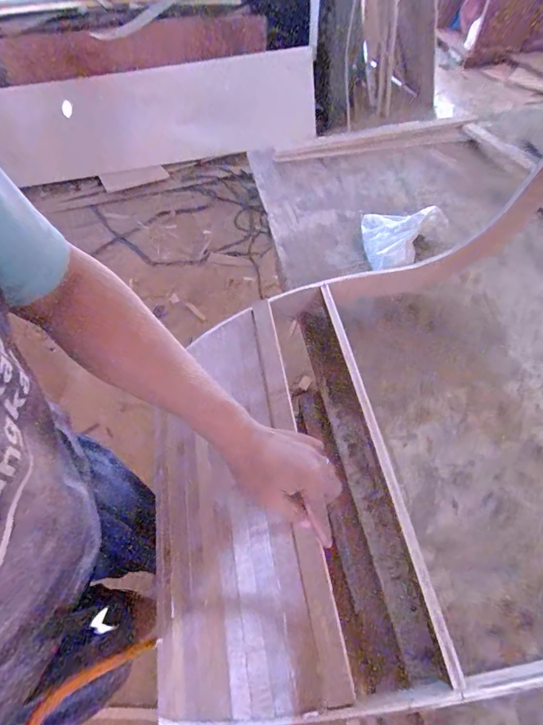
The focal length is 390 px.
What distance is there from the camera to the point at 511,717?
37.1 centimetres

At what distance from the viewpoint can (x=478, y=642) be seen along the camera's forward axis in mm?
396

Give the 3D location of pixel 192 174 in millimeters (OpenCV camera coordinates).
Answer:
(-486, -1145, 2392)

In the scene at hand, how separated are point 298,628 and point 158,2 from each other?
256.3 centimetres

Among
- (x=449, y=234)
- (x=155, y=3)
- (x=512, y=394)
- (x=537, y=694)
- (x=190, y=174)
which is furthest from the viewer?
(x=190, y=174)

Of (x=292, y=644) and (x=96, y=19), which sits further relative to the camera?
(x=96, y=19)

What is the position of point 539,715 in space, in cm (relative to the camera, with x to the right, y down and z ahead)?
(25.5, 33.5, 37.2)

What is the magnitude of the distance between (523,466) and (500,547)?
110mm

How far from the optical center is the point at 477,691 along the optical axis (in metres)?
0.328

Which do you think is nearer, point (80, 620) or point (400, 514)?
point (400, 514)

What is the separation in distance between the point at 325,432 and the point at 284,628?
0.753ft

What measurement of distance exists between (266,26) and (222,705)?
2722 mm

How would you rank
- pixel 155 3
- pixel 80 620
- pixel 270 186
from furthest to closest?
pixel 155 3 > pixel 270 186 > pixel 80 620

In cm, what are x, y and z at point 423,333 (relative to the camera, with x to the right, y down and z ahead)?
(24.9, -4.7, 63.9)

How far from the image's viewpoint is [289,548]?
42.5 cm

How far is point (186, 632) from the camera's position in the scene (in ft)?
1.577

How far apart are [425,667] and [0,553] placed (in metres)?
0.393

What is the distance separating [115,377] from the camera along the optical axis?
398mm

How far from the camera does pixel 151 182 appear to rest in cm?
242.3

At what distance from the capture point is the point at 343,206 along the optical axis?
820mm

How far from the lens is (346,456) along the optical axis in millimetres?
511

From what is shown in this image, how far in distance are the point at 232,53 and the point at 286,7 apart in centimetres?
39.6

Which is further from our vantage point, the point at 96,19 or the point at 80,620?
the point at 96,19
